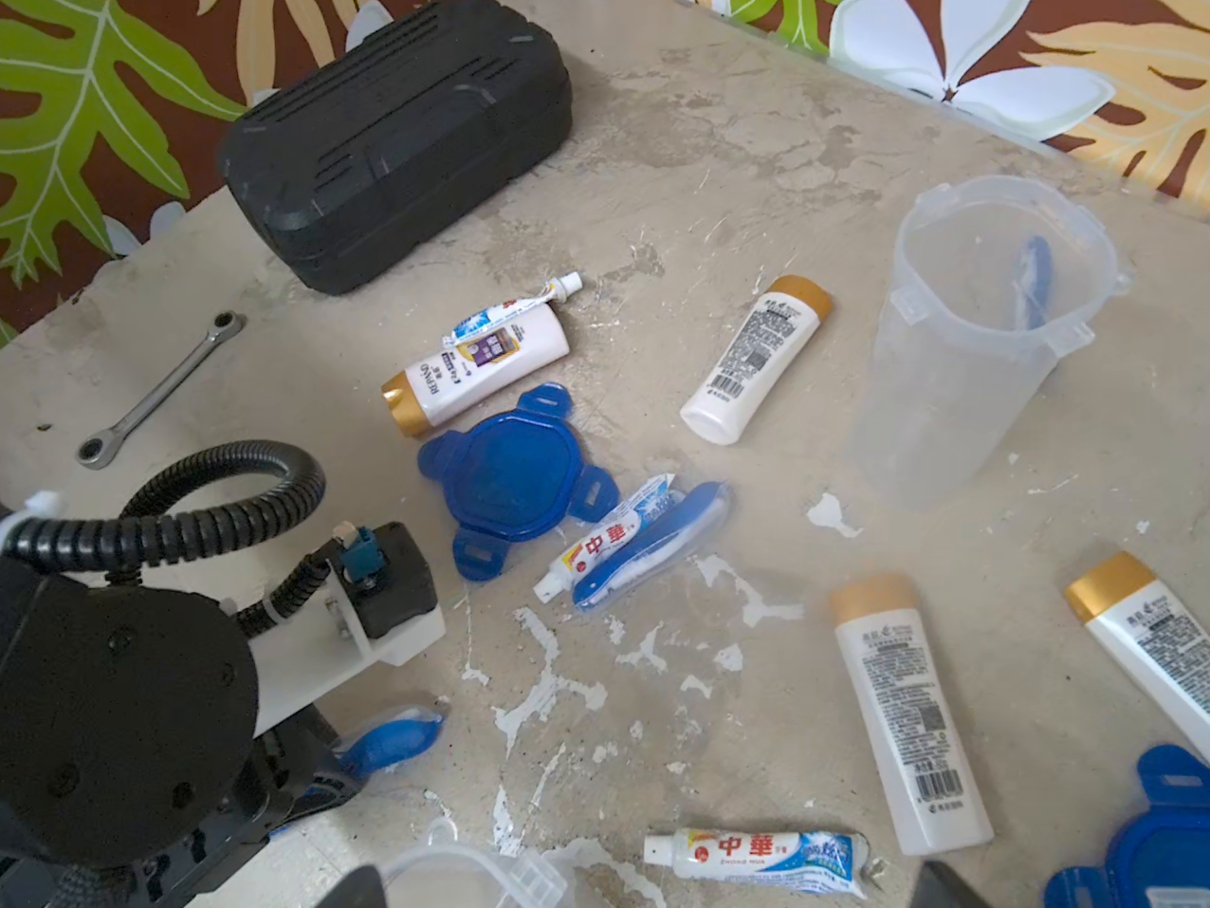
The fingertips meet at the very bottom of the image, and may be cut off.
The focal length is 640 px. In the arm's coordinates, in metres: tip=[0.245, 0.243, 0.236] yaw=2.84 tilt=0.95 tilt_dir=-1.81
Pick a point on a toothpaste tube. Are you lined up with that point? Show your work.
Toothpaste tube: at (801, 861)
Going straight down, the gripper lands at: (688, 902)
Gap right in the image: about 0.052 m
Gap up in the image: about 0.016 m
Image right, in the arm's axes = (cos(yaw), sin(yaw)) = (cos(2.84), sin(2.84)) = (-0.955, 0.297)
Image up, in the arm's axes = (-sin(yaw), cos(yaw)) = (-0.297, -0.955)
Move = gap right * image right + gap up * image up = 0.052 * (-0.955, 0.297) + 0.016 * (-0.297, -0.955) = (-0.054, 0.000) m
New position = tip + move = (0.245, 0.243) + (-0.054, 0.000) = (0.191, 0.243) m
Length of the move = sqrt((-0.054)^2 + 0.000^2) = 0.054 m
Lined up (within 0.02 m)? 0.054 >= 0.02, so no
